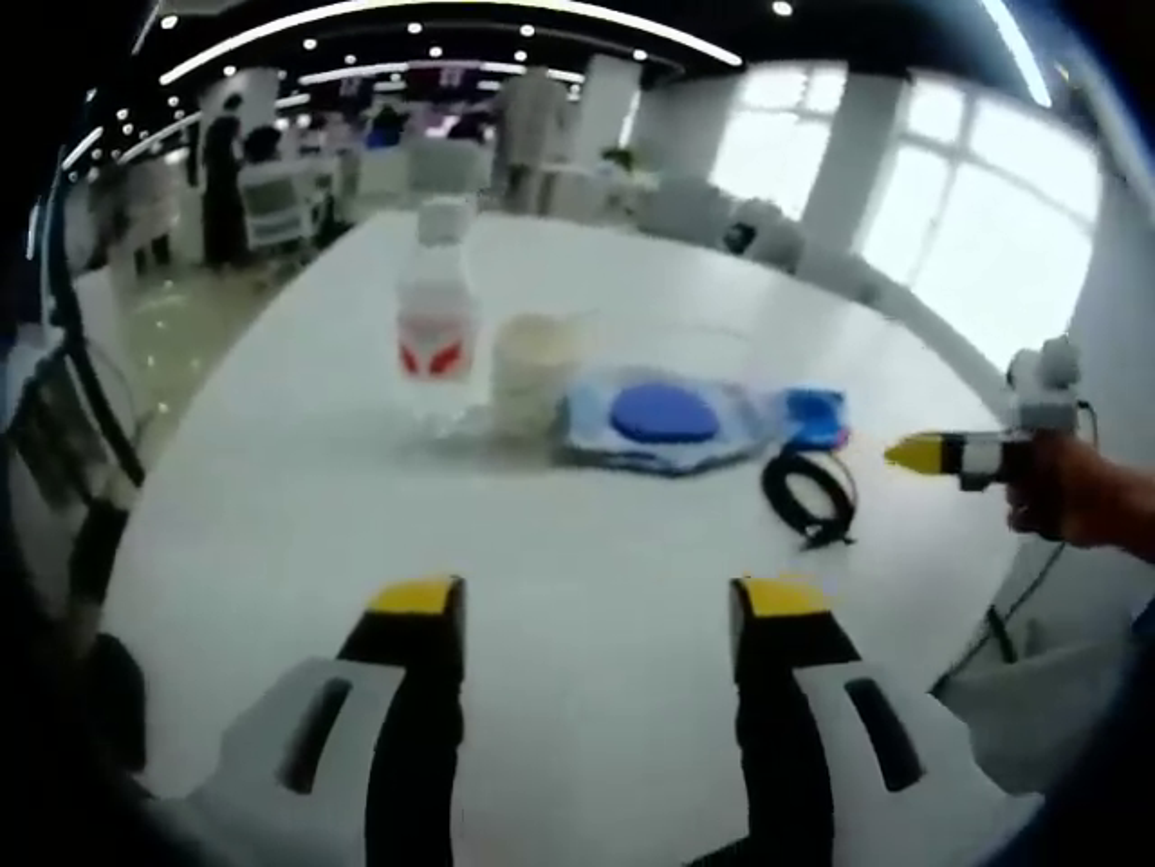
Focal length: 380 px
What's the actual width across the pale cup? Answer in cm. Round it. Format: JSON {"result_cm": 6}
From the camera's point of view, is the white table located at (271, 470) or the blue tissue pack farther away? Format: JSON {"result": "blue tissue pack"}
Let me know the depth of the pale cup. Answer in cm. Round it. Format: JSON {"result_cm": 25}
